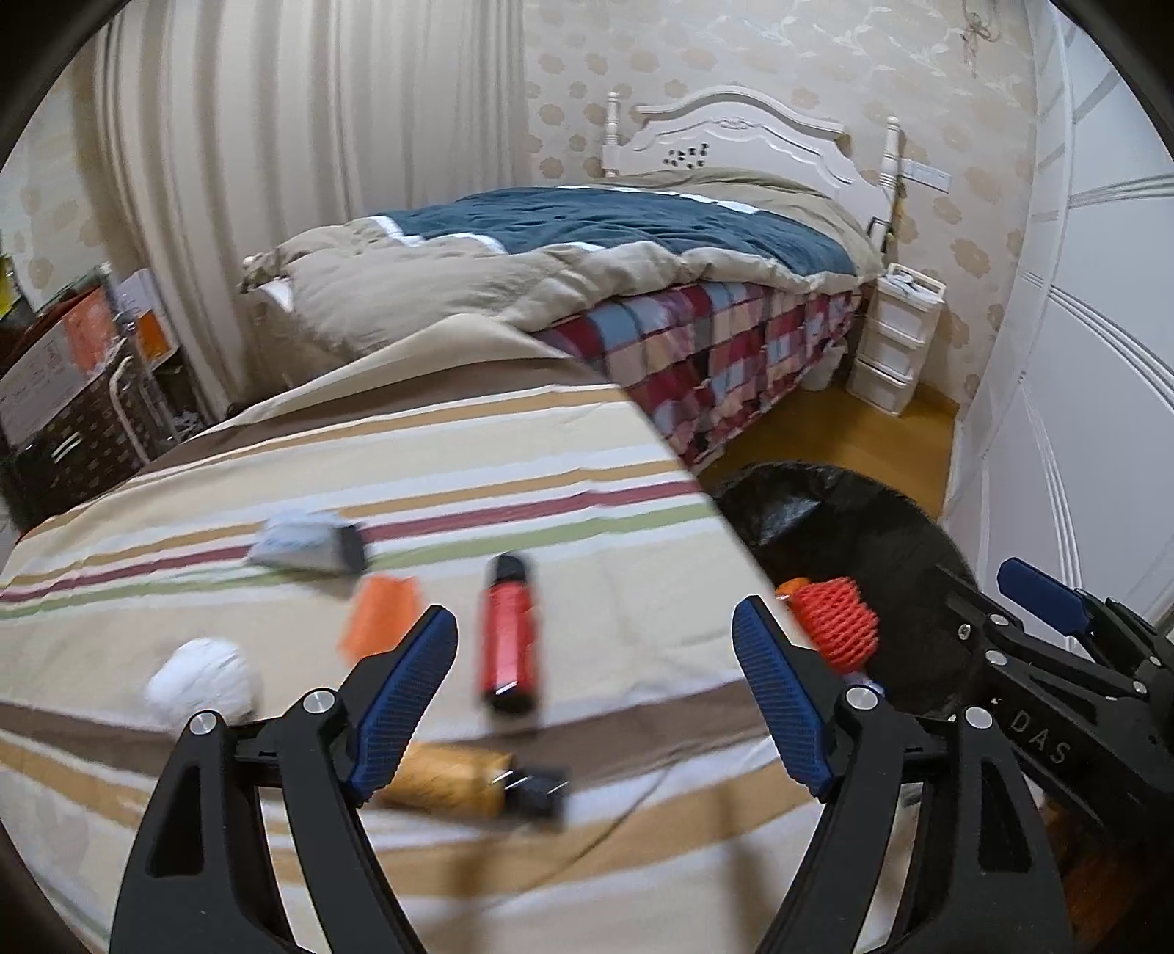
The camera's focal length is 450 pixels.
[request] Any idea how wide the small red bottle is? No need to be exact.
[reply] around 2 cm
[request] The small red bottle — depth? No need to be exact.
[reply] around 16 cm
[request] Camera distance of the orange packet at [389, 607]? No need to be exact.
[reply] around 18 cm
